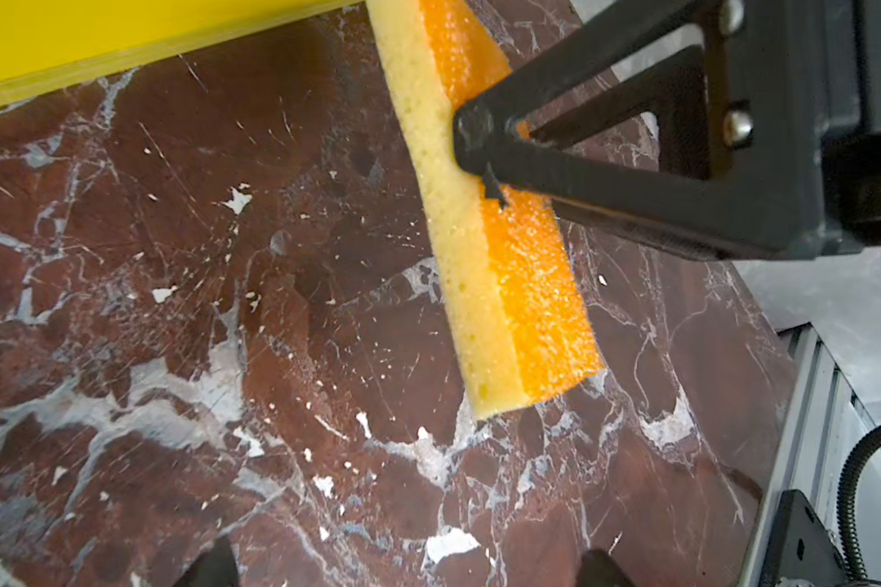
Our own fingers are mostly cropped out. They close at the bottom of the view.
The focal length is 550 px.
[INFO] side shift to align with the held sponge seen at 505,289: right: 2.7 cm
[INFO] fingertips to the held sponge seen at 505,289 along approach axis: 5.8 cm
[INFO] the held sponge seen at 505,289 height off gripper centerline, wrist view: up: 2.2 cm
